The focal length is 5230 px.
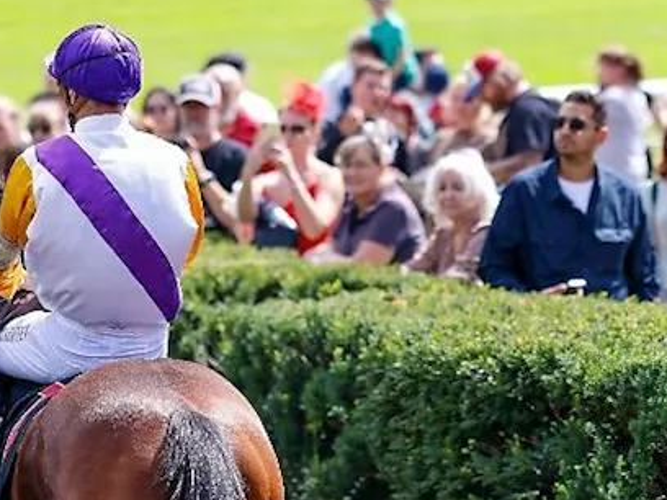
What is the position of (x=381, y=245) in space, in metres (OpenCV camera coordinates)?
(0.19, -0.02, 20.42)

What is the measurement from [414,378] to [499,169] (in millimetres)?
9379

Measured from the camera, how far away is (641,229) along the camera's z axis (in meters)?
18.1

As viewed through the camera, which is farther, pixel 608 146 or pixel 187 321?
pixel 608 146

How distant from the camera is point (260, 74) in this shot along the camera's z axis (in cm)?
4680

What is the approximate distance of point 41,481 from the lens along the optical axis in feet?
40.2

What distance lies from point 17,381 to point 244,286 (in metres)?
4.82

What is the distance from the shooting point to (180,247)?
41.0 ft

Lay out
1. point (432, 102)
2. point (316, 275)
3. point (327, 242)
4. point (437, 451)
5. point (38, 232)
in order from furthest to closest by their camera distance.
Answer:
point (432, 102) → point (327, 242) → point (316, 275) → point (437, 451) → point (38, 232)

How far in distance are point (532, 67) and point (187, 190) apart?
34.3 meters

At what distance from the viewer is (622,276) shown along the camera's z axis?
18057 millimetres

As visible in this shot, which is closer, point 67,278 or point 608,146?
point 67,278

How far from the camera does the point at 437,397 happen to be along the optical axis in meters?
15.0

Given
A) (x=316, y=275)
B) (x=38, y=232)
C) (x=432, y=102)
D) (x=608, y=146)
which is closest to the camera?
(x=38, y=232)

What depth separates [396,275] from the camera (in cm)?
1778

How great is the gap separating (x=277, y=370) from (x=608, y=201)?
2075 millimetres

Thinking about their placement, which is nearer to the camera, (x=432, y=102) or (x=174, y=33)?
(x=432, y=102)

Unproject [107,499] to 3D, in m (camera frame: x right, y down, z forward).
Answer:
(-0.50, 0.55, 11.57)

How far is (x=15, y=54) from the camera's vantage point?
1895 inches

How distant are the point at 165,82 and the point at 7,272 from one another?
31.8 metres

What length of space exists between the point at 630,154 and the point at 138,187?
14.2 metres

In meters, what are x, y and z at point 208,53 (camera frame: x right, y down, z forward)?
(-1.16, -1.83, 48.72)

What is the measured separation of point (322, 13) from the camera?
5317 centimetres
